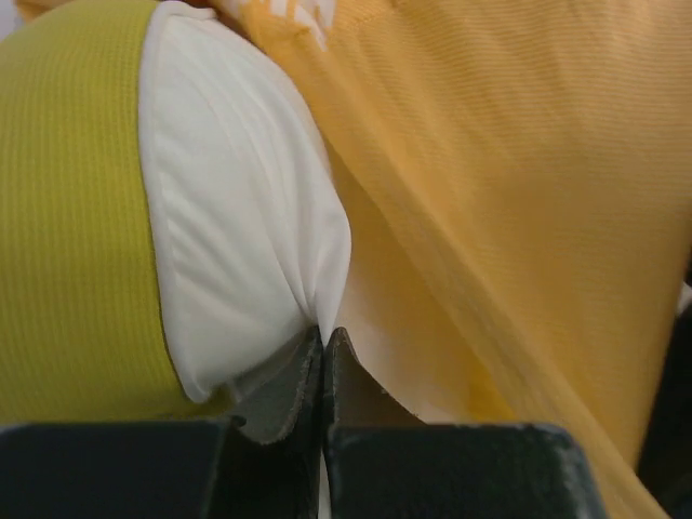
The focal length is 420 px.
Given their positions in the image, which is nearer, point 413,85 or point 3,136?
point 3,136

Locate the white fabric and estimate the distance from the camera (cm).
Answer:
(250, 216), 11.4 cm

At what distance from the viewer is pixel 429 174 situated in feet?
0.55

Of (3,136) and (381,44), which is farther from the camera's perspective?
(381,44)

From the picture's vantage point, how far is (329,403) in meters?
0.08

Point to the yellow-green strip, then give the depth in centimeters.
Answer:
[70, 216], 9.4 centimeters

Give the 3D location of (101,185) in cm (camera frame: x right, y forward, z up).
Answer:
(-5.8, 9.6, 1.8)

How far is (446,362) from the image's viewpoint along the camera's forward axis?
16.7cm

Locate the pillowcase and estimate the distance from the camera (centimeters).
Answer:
(519,184), 16.8 centimeters

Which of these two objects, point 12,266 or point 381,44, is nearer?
point 12,266

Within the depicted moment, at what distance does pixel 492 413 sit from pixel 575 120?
4.74 inches

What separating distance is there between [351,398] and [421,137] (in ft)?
0.40

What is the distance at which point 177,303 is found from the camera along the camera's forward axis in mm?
102

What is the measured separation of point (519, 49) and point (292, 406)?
0.18 m

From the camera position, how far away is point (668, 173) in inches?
6.20

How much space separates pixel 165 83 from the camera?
0.10 m

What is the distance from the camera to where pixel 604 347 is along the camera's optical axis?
5.78 inches

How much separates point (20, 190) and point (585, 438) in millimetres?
162

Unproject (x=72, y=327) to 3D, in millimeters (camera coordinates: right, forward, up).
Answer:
(-65, 97, -15)

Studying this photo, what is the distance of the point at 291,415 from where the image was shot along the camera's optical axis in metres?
0.07
